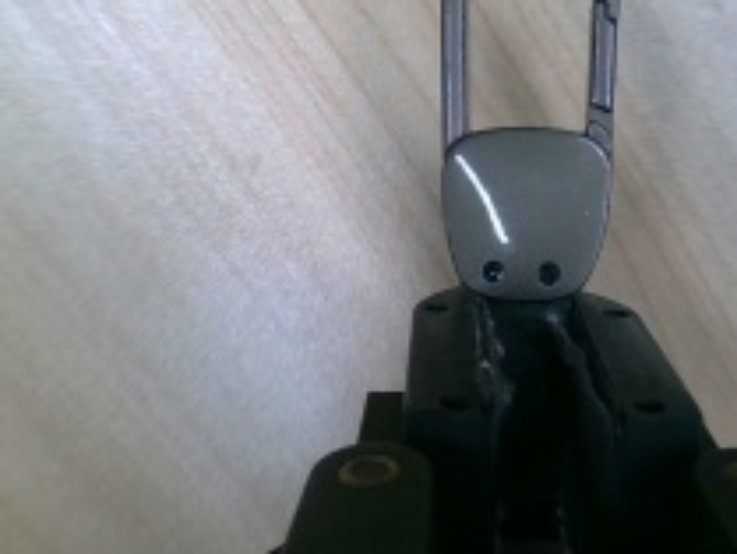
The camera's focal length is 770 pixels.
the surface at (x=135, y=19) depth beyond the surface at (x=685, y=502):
5.5 centimetres.
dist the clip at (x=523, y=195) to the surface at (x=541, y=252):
0.6 centimetres.
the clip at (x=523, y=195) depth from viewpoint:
7.5 centimetres.
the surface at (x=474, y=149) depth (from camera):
7.6 centimetres.
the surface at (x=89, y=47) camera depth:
12.6 centimetres.
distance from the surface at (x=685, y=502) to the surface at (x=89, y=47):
10.8 centimetres.
